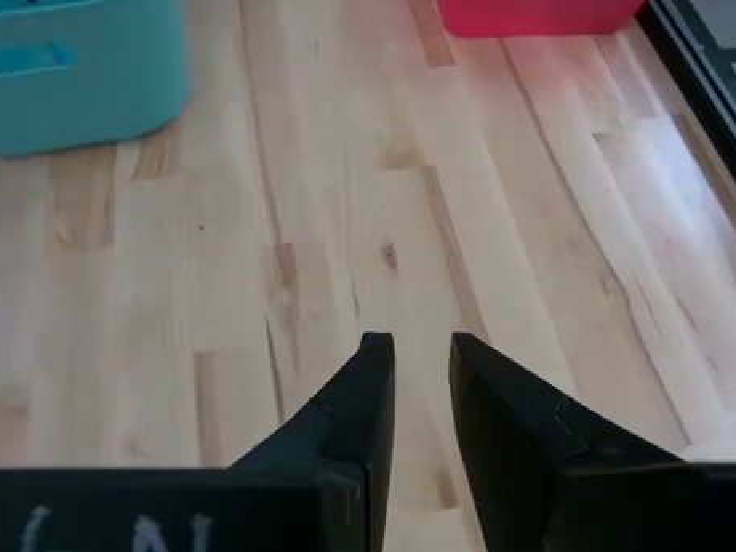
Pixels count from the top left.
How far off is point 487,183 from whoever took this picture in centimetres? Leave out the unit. 37.0
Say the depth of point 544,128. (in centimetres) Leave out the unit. 39.5
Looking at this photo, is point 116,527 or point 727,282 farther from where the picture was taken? point 727,282
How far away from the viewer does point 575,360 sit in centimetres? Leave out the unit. 31.5
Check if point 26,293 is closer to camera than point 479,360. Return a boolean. false
